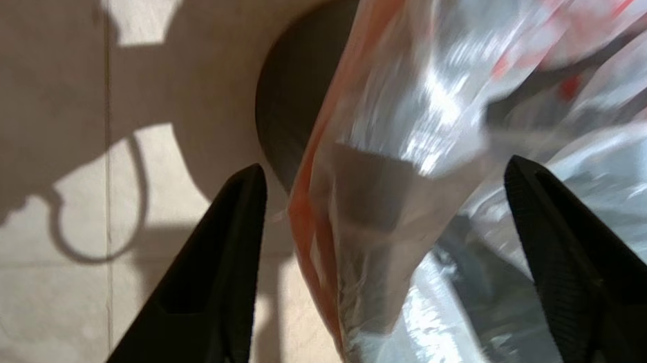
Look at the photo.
Which is farther from the spot the photo was taken from, pixel (262, 325) or pixel (305, 115)?

Pixel (262, 325).

Where along the depth axis is the bin @ (291, 101), counting from the camera, in m?

0.386 metres.

Could you tell me how far apart pixel (302, 21) and the bin @ (291, 101) really are, in m?

0.065 metres.

Checking: how far is pixel (106, 299) from my camera right now, in m?

0.397 metres.

I want to know how far pixel (106, 299) is from pixel (262, 325). Answer in m.

0.150 metres.

Distance between pixel (305, 115) and pixel (148, 14) please
Answer in m.

0.141 metres.

Looking at this photo, what's the depth of pixel (90, 284), in m?

0.389 metres.

